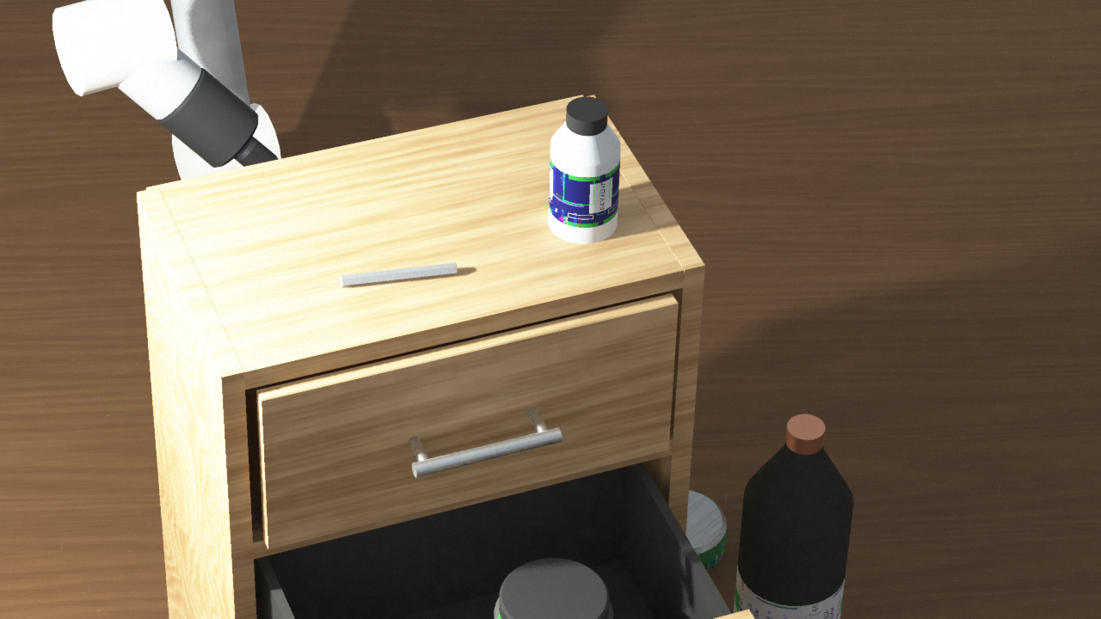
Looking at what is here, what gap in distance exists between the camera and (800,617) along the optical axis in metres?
2.598

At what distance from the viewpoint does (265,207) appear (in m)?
2.380

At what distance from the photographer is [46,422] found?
296.0cm

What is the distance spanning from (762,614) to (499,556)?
0.234 metres

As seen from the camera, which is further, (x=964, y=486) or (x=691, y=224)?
(x=691, y=224)

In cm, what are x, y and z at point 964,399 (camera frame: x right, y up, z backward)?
(38.9, -8.4, -301.4)

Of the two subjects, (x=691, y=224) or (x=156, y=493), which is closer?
(x=156, y=493)

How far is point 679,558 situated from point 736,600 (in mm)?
214

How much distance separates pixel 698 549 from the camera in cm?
280.7

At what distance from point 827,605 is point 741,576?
0.243ft

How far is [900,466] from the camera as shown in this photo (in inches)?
115.84

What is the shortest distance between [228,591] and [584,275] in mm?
360

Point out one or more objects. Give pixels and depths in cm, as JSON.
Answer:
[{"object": "bottle", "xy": [795, 531], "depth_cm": 253.7}]

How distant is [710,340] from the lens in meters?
3.069

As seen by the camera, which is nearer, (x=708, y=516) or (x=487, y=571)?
(x=487, y=571)

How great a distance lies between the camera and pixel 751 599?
2606 mm

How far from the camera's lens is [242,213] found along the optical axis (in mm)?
2374

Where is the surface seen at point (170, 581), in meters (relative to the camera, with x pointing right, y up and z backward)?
(-0.312, -0.223, -2.636)
